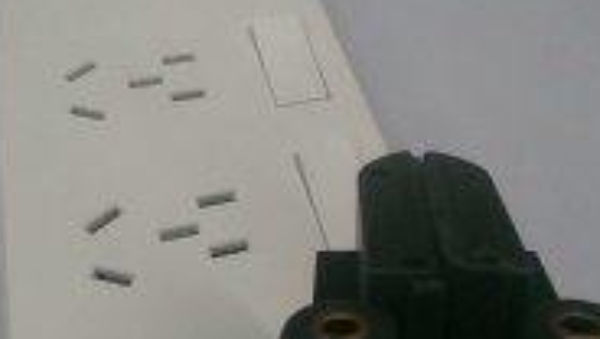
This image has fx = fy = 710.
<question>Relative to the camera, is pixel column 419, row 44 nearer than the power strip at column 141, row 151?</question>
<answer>no</answer>
